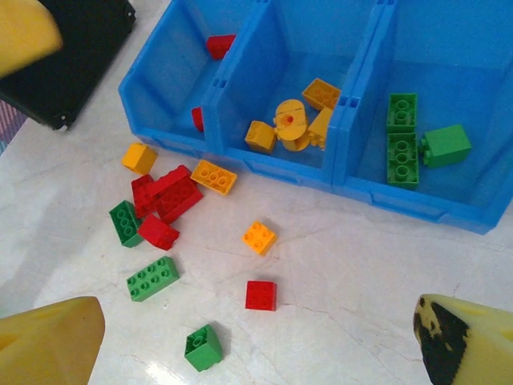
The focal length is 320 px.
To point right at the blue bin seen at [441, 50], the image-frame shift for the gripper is up.
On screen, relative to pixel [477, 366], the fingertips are higher.
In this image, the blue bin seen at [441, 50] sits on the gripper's right.
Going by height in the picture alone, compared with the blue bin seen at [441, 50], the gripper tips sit lower.
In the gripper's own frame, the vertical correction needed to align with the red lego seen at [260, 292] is 7 inches down.
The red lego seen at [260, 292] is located 11 inches from the end effector's fingertips.
